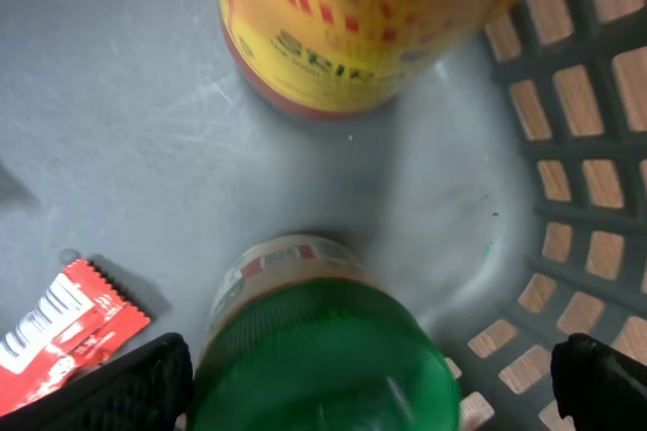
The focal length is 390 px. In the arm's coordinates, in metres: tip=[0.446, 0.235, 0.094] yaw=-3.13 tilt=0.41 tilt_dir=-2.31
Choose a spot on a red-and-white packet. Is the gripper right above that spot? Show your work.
Red-and-white packet: at (80, 323)
Where the gripper would land: (374, 353)
Error right in the image ≈ -0.087 m
Error up in the image ≈ -0.010 m (as if seen from straight overhead; perspective puts the point's pixel above the landing spot)
Image right, in the arm's axes = (cos(yaw), sin(yaw)) = (cos(-3.13), sin(-3.13)) = (-1.000, -0.012)
Image up, in the arm's axes = (-sin(yaw), cos(yaw)) = (0.012, -1.000)
Move = error right × image right + error up × image up = -0.087 × (-1.000, -0.012) + (-0.010) × (0.012, -1.000) = (0.087, 0.011) m
Target = tip + move = (0.446, 0.235) + (0.087, 0.011) = (0.533, 0.246) m
Distance to move = √(0.087² + 0.011²) = 0.088 m
Lined up (within 0.02 m)? 0.088 ≥ 0.02, so no
